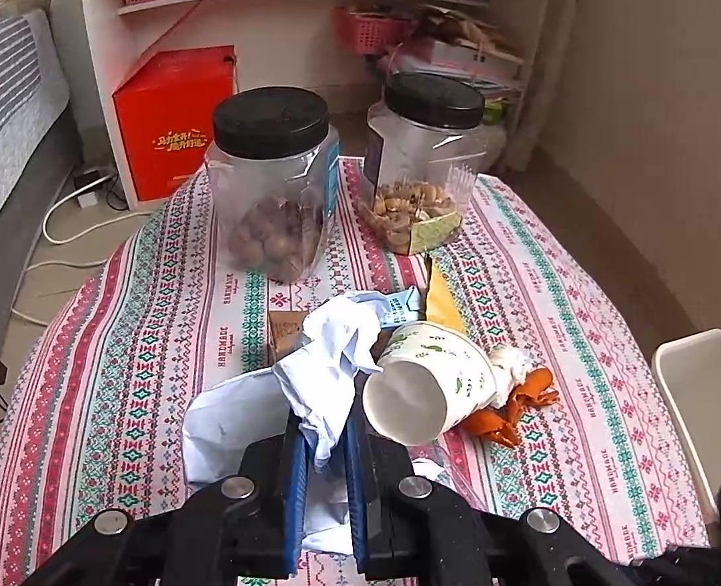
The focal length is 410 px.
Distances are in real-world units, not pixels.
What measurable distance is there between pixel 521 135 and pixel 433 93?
29.80 inches

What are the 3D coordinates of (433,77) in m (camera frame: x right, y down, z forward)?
(0.075, -0.209, 0.357)

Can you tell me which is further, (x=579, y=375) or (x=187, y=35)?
(x=187, y=35)

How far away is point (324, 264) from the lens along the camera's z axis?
1.323 feet

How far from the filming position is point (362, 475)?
80mm

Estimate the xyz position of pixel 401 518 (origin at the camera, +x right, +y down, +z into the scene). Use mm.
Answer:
(9, 43, 71)

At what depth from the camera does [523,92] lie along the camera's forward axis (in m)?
0.89

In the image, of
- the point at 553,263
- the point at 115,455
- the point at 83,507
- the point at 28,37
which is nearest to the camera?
the point at 83,507

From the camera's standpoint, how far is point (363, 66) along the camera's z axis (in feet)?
3.71

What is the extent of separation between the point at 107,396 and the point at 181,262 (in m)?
0.17

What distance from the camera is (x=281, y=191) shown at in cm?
31.0

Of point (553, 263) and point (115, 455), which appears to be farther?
point (553, 263)

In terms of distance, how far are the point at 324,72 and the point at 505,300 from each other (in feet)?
3.38

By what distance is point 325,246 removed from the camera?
406 mm

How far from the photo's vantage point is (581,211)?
0.94m

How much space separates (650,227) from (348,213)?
2.394 feet

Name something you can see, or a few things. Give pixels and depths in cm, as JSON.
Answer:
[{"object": "crumpled pale blue paper", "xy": [327, 359], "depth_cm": 10.6}, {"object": "patterned tablecloth", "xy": [567, 293], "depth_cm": 40.9}]

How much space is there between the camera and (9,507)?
0.20m
